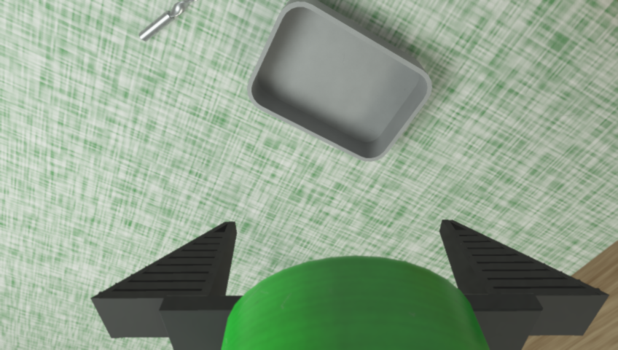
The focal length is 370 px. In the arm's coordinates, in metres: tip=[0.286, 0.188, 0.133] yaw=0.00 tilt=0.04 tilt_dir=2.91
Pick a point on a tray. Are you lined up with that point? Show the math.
Tray: at (337, 81)
Going straight down, the gripper lands at: (333, 68)
Error right in the image ≈ 0.004 m
Error up in the image ≈ -0.012 m
Image right, in the arm's axes = (cos(yaw), sin(yaw)) = (cos(0.00), sin(0.00)) = (1.000, 0.000)
Image up, in the arm's axes = (-sin(yaw), cos(yaw)) = (0.000, 1.000)
Move = error right × image right + error up × image up = 0.004 × (1.000, 0.000) + (-0.012) × (0.000, 1.000) = (0.004, -0.012) m
Goal = tip + move = (0.286, 0.188) + (0.004, -0.012) = (0.290, 0.176) m
Length of the move = √(0.004² + (-0.012)²) = 0.013 m
Lined up (within 0.02 m)? 0.013 < 0.02, so yes
